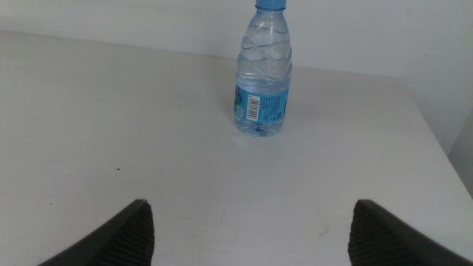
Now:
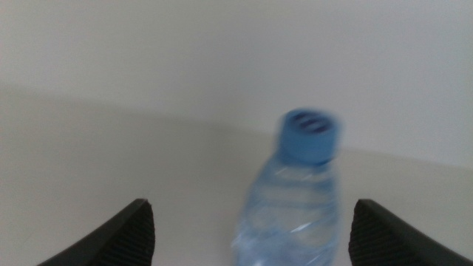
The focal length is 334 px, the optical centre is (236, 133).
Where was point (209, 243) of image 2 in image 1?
[216, 106]
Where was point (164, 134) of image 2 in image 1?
[176, 58]
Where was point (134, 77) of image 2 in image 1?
[152, 17]
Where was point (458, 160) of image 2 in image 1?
[380, 69]
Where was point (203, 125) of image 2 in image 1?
[203, 53]
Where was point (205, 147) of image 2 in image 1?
[207, 65]
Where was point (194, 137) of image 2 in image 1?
[198, 60]
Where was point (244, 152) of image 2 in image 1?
[234, 68]
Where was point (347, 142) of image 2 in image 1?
[306, 60]
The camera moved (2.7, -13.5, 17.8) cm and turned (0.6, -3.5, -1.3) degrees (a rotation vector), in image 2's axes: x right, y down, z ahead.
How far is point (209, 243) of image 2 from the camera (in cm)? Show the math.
Match in image 1: (216, 106)
Lens distortion: small
Without the rotation = (216, 106) rotated by (-0.6, 3.5, 1.3) degrees = (237, 109)
Shift in y = 109 - 243 = -134 px
Pixels from centre = 109 - 133 = -24 px
Depth = (focal length * move down - pixels from centre * move ahead) / shift = (334 * (-13.5) - (-24) * 17.8) / (-134) = (-4509 - (-427.2)) / (-134) = -4081.8 / (-134) = 30.5 cm
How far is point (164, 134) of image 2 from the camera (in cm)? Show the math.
Match in image 1: (176, 58)
Lens distortion: small
Without the rotation = (176, 58) rotated by (-0.6, 3.5, 1.3) degrees = (199, 61)
Shift in y = 61 - 134 = -73 px
Pixels from centre = 61 - 133 = -72 px
Depth = (focal length * move down - pixels from centre * move ahead) / shift = (334 * (-13.5) - (-72) * 17.8) / (-73) = (-4509 - (-1281.6)) / (-73) = -3227.4 / (-73) = 44.2 cm
